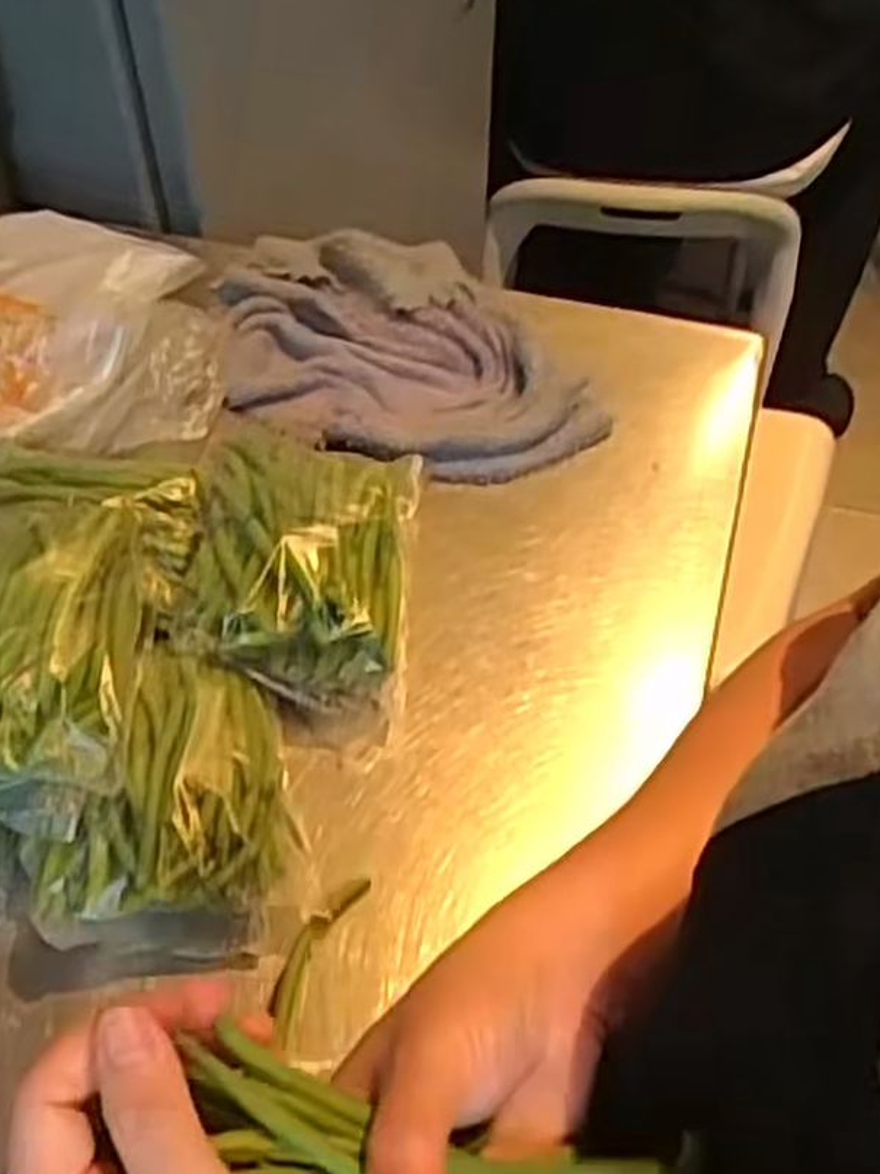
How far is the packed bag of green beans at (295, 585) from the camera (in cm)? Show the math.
Edge pixels: (350, 453), (309, 732)
True size ~ 12.8 cm
Size in pixels = sqrt((350 - 309)**2 + (732 - 453)**2) = 282 px
Focal length ~ 1110 px
Distance from the camera = focal length * true size / size in pixels = 1110 * 12.8 / 282 = 50.4 cm
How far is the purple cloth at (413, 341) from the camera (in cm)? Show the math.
Edge pixels: (218, 298), (610, 419)
True size ~ 22.7 cm
Size in pixels = sqrt((610 - 218)**2 + (419 - 298)**2) = 410 px
Distance from the camera = focal length * true size / size in pixels = 1110 * 22.7 / 410 = 61.5 cm
